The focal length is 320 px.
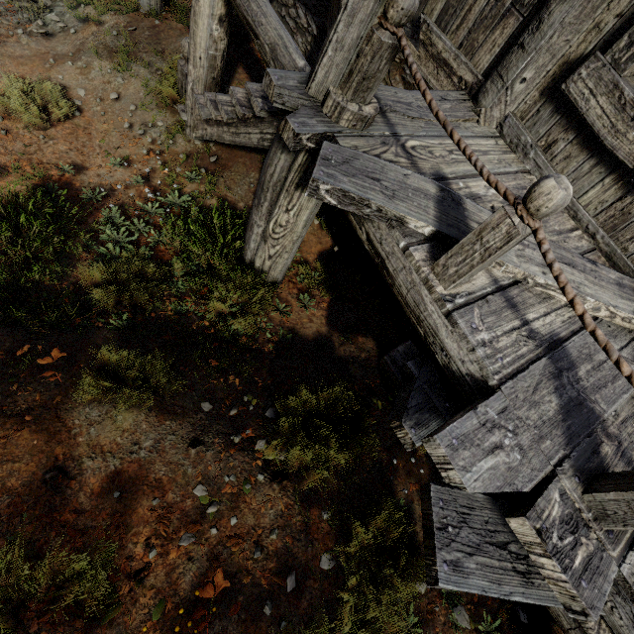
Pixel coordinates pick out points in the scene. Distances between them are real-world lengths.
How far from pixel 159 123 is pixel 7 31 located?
8.84 ft

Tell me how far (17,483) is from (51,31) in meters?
6.64

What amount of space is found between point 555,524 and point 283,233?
3.14 metres

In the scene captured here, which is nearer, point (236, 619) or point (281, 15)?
point (236, 619)

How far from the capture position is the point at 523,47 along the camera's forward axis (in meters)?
3.06

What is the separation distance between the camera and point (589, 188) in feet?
10.2

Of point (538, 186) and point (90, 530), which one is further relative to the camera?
point (90, 530)

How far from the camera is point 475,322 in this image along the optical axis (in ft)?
6.73

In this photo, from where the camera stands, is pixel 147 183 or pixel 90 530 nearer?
pixel 90 530

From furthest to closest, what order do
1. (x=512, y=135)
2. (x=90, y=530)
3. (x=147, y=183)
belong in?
(x=147, y=183), (x=512, y=135), (x=90, y=530)

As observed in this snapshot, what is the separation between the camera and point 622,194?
9.61 ft

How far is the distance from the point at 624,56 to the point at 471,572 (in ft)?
13.4

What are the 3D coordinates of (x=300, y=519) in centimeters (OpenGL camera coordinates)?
(-13, -167, -262)

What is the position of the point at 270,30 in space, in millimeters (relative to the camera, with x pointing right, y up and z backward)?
(-403, 2507, -2771)

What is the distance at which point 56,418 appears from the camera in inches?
94.8

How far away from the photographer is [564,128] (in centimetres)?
314

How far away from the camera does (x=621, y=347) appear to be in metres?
2.44

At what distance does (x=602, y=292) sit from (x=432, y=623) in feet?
9.69

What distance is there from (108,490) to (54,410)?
2.51ft

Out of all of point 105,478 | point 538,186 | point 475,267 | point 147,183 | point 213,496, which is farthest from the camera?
point 147,183

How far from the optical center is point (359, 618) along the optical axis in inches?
90.7

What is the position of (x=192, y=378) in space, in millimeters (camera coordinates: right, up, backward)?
(-1250, -623, -3188)

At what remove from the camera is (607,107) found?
2.80 m
